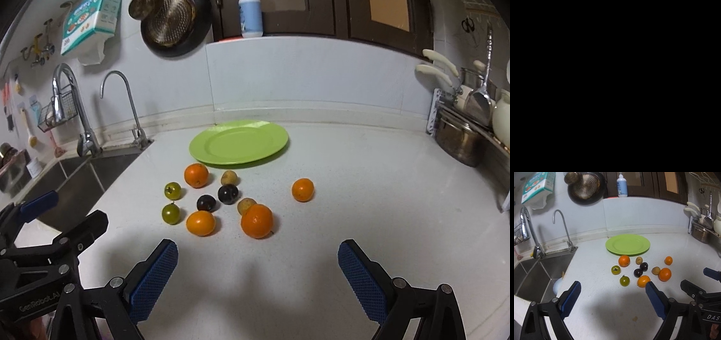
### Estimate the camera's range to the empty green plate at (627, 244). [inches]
It's roughly 17.0 inches from the lens.

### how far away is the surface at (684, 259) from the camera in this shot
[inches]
12.1 inches or so.

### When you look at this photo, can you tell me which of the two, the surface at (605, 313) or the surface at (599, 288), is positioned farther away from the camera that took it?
The surface at (599, 288), by depth.

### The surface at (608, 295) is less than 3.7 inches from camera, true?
no

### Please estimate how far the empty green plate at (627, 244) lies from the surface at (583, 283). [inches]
Best guess: 11.0 inches.

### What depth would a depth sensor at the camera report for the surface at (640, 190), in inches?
The depth is 18.3 inches.

